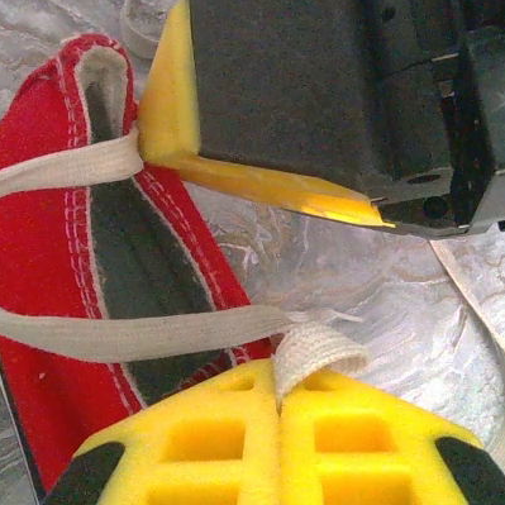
In which lateral direction, left or right, does the shoe near (20, 239) sit relative to the gripper? Tell me briefly.
I'd say left.
how far in front of the tool tip is the shoe near (20, 239), along the approach
Tell me briefly.
The shoe near (20, 239) is 31 mm ahead.
Using the camera on my hand, how far up or down is the shoe near (20, 239) from where I point? Tell me briefly.
Moving 14 mm up aligns it.
